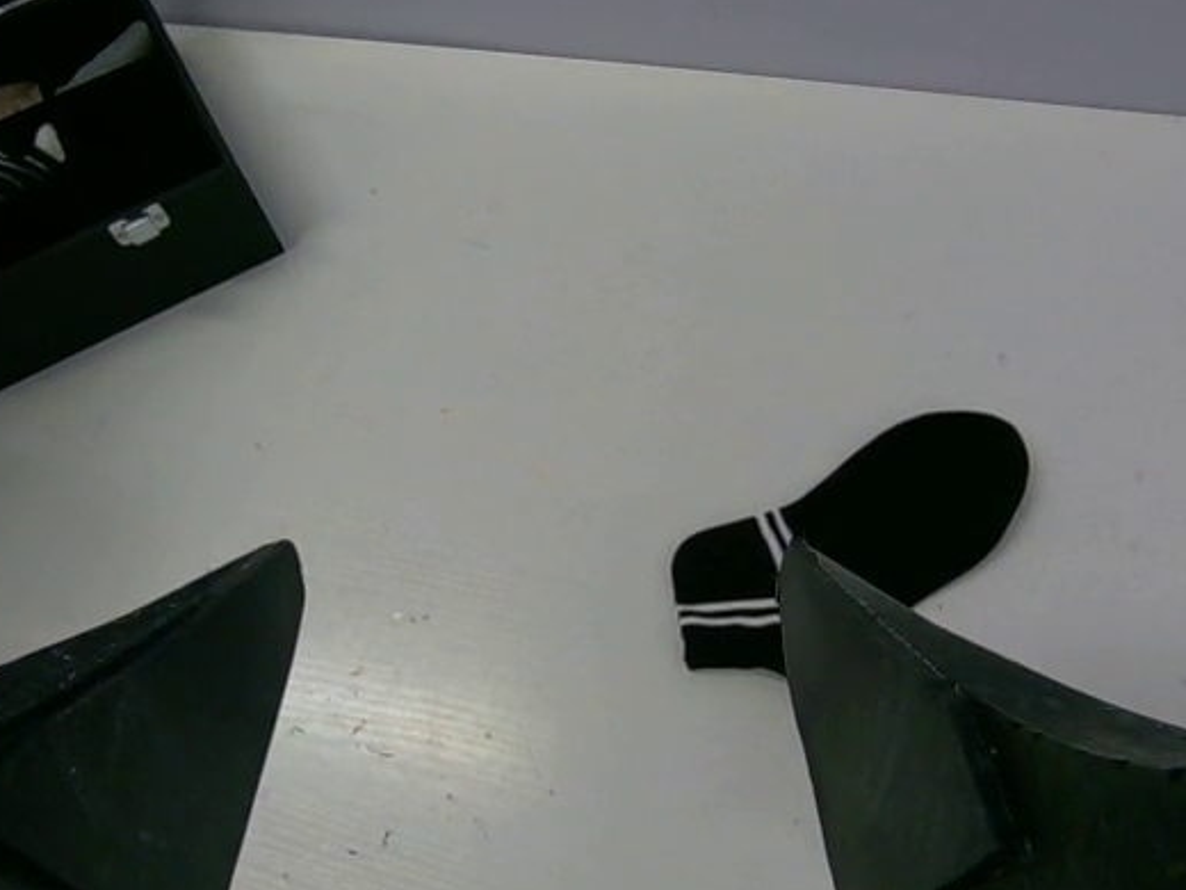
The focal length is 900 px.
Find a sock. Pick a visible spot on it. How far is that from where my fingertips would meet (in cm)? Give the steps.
Where the fingertips would meet: at (536, 567), depth ≈ 14.9 cm
Sock: at (918, 507), depth ≈ 43.7 cm
Ahead = object depth - fingertip depth = 43.7 - 14.9 = 28.8 cm
Right of the fingertips ≈ 17.6 cm
Down from the fingertips ≈ 0.7 cm
Distance = sqrt(ahead^2 + right^2 + down^2) = sqrt(28.8^2 + 17.6^2 + 0.7^2) = 33.8 cm
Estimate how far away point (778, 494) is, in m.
0.459
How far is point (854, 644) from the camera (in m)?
0.110
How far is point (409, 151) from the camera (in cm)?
60.7
